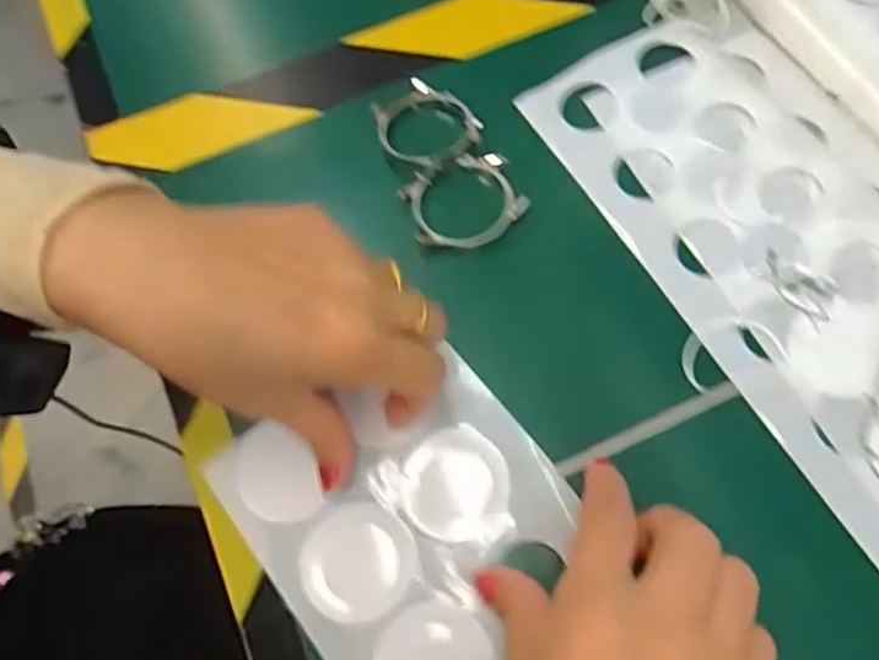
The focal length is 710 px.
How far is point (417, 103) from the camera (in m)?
0.340
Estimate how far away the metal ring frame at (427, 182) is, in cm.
32.7
